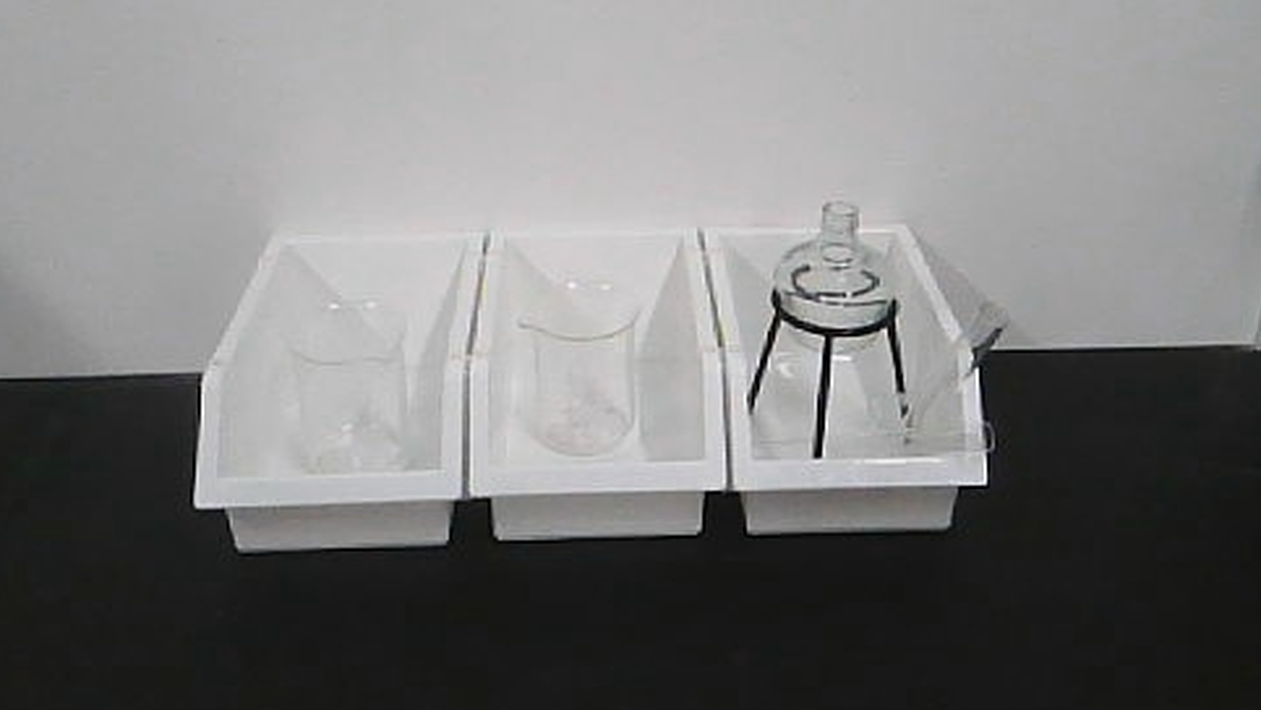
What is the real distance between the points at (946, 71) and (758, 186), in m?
0.16
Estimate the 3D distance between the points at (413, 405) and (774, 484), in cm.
28.7
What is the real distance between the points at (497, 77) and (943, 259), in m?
0.36
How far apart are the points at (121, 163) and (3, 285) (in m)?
0.14
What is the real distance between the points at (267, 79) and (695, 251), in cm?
32.6
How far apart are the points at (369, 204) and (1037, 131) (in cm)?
49.0
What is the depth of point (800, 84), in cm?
91.4
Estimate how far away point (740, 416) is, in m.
0.78
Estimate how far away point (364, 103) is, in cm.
90.1
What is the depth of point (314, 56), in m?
0.88
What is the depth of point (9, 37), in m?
0.88
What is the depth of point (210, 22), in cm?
87.5
